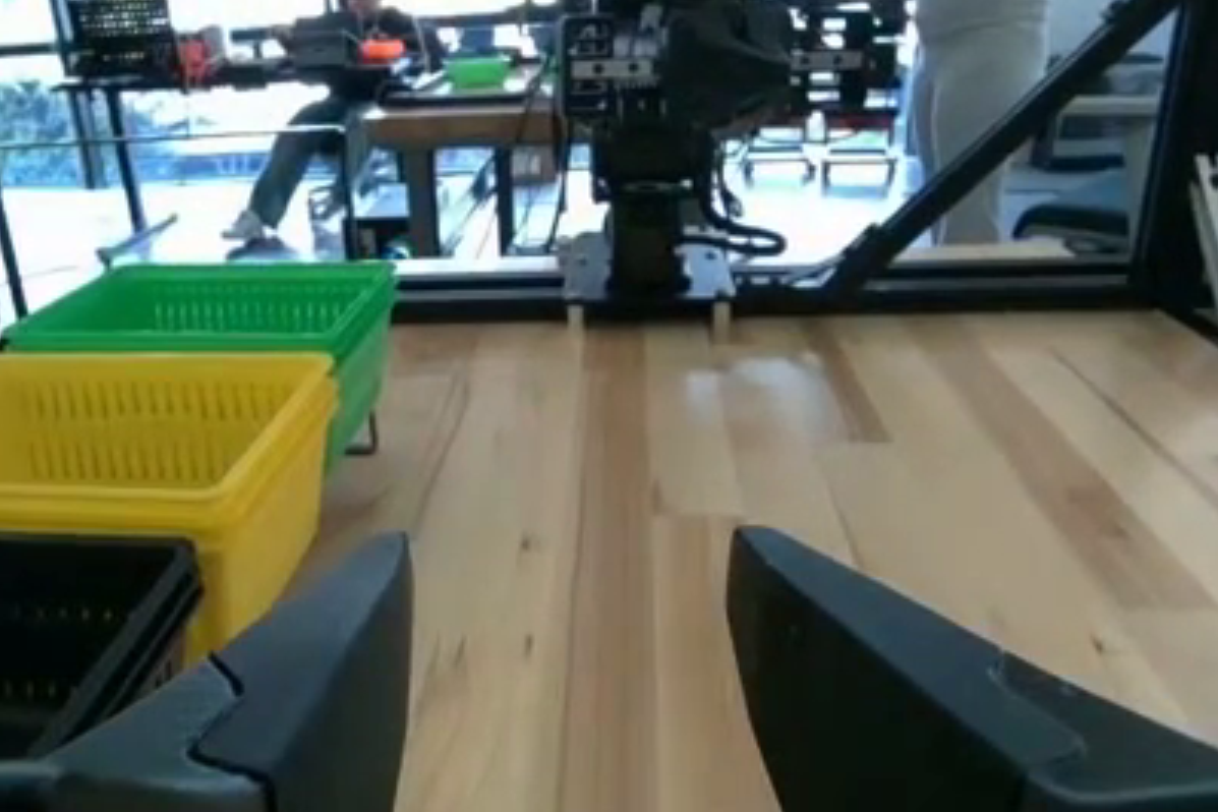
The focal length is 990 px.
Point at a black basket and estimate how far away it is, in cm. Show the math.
Pixel: (117, 10)
Endpoints: (70, 45), (172, 28)
Size in the image = sqrt((172 - 70)^2 + (45 - 28)^2) = 103 px
True size: about 36.2 cm
Distance = focal length * true size / size in the image = 990 * 36.2 / 103 = 347.9 cm
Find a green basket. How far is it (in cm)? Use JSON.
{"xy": [157, 306], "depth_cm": 51.3}
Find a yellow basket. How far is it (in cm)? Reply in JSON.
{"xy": [83, 444], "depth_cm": 40.1}
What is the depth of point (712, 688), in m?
0.37
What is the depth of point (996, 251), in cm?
80.3
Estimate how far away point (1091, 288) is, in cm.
71.6
